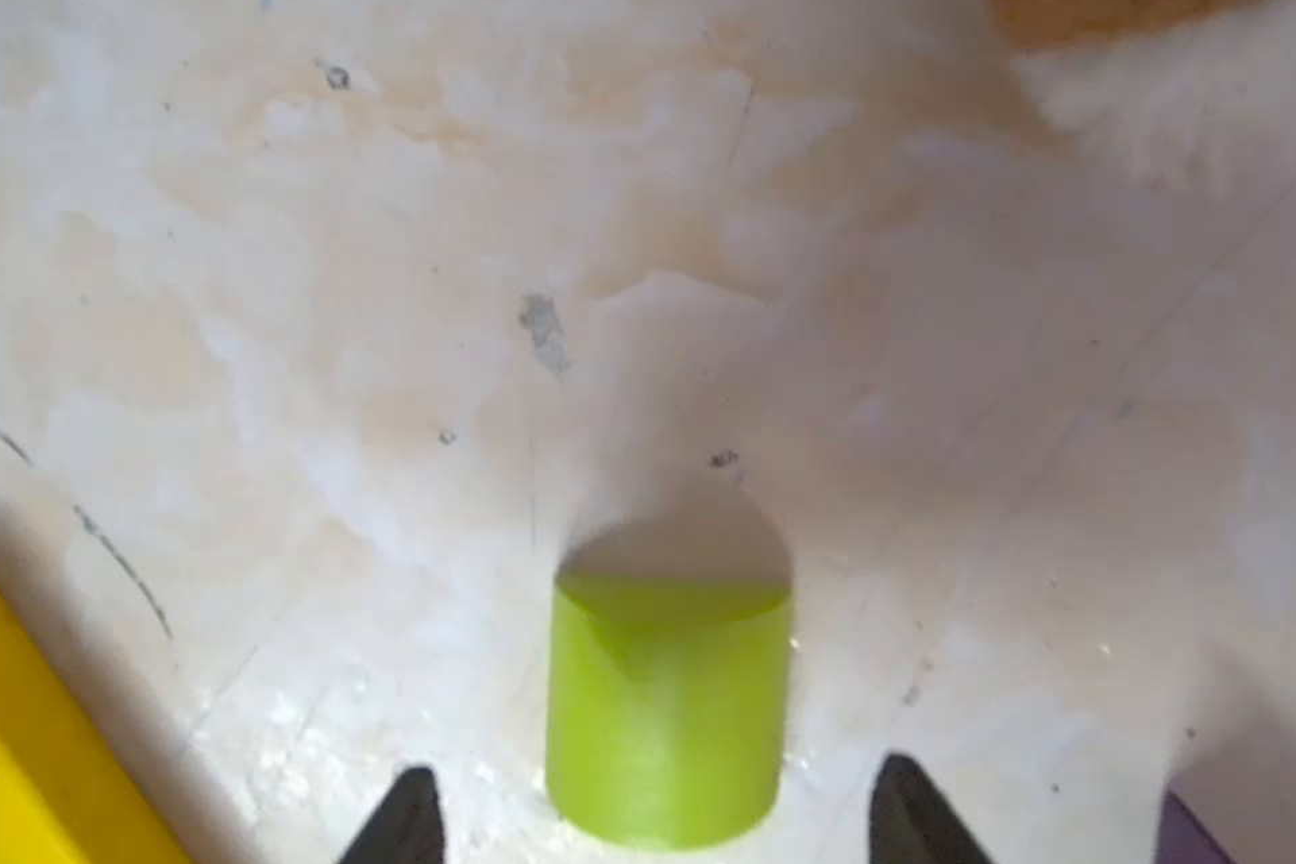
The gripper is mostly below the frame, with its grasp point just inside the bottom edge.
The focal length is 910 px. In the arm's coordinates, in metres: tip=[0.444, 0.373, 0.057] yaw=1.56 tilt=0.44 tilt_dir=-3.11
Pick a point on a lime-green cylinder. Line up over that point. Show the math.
Lime-green cylinder: at (663, 759)
Going straight down, the gripper lands at: (640, 729)
Error right in the image ≈ 0.003 m
Error up in the image ≈ -0.004 m
Image right, in the arm's axes = (cos(yaw), sin(yaw)) = (cos(1.56), sin(1.56)) = (0.011, 1.000)
Image up, in the arm's axes = (-sin(yaw), cos(yaw)) = (-1.000, 0.011)
Move = error right × image right + error up × image up = 0.003 × (0.011, 1.000) + (-0.004) × (-1.000, 0.011) = (0.004, 0.003) m
Target = tip + move = (0.444, 0.373) + (0.004, 0.003) = (0.448, 0.376) m
Distance to move = √(0.004² + 0.003²) = 0.005 m
Lined up before the move (within 0.02 m)? 0.005 < 0.02, so yes
